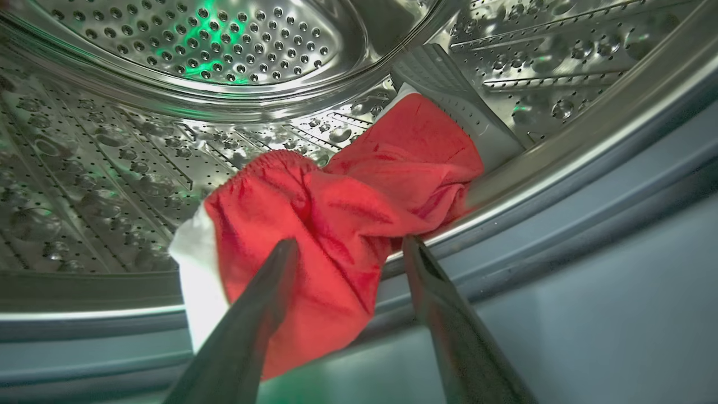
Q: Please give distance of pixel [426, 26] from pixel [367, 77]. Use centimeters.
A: 8.5 centimeters.
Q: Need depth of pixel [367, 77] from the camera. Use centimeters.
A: 33.5 centimeters.
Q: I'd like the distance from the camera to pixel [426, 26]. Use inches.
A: 11.7 inches.
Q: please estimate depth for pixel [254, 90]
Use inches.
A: 12.3 inches.
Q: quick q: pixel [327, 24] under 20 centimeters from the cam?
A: No.
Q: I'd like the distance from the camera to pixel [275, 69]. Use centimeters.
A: 31.5 centimeters.
